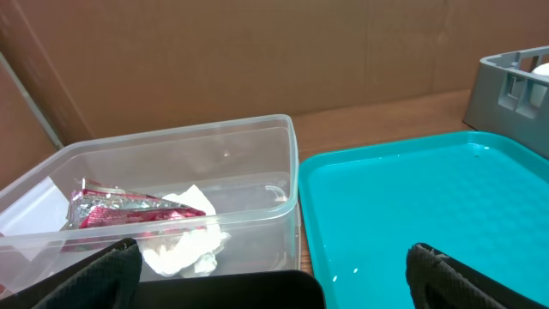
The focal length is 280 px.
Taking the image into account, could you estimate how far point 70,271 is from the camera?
68mm

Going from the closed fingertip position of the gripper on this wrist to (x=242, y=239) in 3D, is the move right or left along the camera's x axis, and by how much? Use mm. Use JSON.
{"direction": "left", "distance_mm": 26}

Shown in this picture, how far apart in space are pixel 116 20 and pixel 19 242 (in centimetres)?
45.7

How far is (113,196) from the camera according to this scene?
0.258 metres

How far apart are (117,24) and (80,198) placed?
0.433m

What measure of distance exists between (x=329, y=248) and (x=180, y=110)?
471 millimetres

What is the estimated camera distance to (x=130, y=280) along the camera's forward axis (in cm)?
8.9

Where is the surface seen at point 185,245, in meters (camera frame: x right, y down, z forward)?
(-0.075, 0.075, 0.230)

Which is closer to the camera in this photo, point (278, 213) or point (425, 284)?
point (425, 284)

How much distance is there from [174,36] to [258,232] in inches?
18.59

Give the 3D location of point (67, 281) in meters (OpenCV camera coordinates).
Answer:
(-0.048, 0.029, 0.064)

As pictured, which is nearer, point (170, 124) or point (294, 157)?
point (294, 157)

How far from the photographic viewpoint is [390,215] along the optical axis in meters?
0.320

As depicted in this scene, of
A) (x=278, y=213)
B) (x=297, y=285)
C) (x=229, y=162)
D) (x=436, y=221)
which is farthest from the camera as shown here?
(x=229, y=162)

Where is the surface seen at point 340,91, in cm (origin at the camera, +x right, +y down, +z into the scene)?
(13.9, -13.7, 59.5)

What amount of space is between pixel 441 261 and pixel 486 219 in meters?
0.282

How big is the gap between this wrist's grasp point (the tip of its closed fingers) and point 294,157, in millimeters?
177

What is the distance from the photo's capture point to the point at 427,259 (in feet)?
0.274

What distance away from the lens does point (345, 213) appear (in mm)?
335

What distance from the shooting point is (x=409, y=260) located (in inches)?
3.75

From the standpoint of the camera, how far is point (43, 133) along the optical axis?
66.8 centimetres

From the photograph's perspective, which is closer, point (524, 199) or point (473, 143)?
point (524, 199)

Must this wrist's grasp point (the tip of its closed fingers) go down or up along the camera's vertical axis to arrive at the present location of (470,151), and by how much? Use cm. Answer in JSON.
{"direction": "up", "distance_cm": 4.0}

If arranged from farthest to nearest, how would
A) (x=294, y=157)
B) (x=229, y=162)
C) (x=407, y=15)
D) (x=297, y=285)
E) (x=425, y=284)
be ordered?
1. (x=407, y=15)
2. (x=229, y=162)
3. (x=294, y=157)
4. (x=297, y=285)
5. (x=425, y=284)

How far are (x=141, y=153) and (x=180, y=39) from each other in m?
0.270

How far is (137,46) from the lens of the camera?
1.810ft

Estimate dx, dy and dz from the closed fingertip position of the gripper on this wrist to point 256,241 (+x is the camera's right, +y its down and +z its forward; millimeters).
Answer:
(-15, 36, 131)
